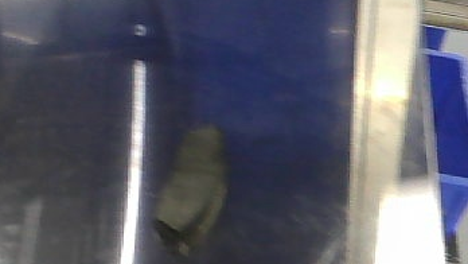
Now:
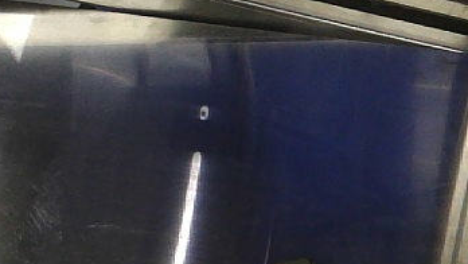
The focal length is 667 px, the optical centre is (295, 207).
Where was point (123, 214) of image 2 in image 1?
[60, 109]
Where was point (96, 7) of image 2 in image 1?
out of view
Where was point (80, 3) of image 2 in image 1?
out of view
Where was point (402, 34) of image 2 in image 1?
out of view
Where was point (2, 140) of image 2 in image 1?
out of view
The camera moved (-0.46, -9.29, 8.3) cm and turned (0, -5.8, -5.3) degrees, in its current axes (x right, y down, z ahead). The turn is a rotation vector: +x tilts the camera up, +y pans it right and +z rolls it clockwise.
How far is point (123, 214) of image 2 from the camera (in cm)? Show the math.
Match in image 1: (60, 109)
Lens distortion: small
Corrected for the turn = (60, 109) rotated by (0, 5.8, 5.3) degrees = (143, 94)
Disparity in y = 94 − 214 = -120 px
Pixels from centre = 94 − 207 = -113 px
Depth = (focal length × move down − pixels from centre × move ahead) ÷ disparity = (667 × (-9.29) − (-113) × 8.3) ÷ (-120) = (-6196.43 − (-937.9)) ÷ (-120) = -5258.53 ÷ (-120) = 43.8 cm
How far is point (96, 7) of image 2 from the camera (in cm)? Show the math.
Match in image 1: out of view, so can't triangulate
Depth ≈ 62.4 cm
